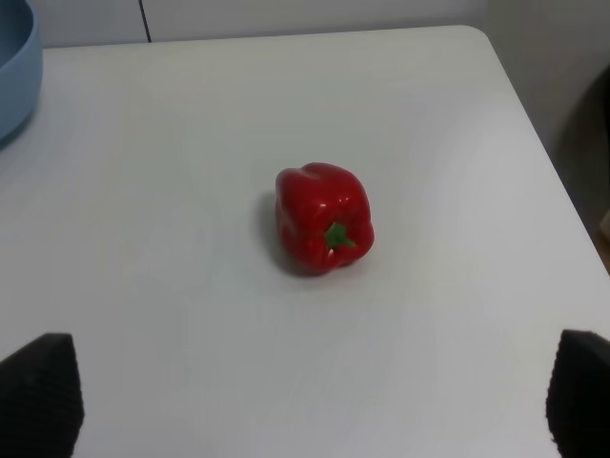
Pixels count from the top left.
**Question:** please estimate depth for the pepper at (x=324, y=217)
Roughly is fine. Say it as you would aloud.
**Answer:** forty-two centimetres

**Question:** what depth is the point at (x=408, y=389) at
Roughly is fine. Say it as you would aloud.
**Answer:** forty centimetres

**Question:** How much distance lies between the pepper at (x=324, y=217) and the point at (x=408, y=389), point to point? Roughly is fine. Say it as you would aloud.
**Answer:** thirteen centimetres

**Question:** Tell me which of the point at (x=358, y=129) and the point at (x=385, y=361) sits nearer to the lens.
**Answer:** the point at (x=385, y=361)

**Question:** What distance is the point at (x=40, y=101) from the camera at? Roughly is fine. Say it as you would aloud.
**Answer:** sixty centimetres

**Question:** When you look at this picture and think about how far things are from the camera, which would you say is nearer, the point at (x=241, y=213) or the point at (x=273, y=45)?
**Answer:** the point at (x=241, y=213)

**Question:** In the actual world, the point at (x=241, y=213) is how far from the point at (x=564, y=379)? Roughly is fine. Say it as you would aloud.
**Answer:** forty centimetres

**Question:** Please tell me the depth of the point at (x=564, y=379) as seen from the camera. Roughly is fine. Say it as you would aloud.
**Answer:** twelve centimetres

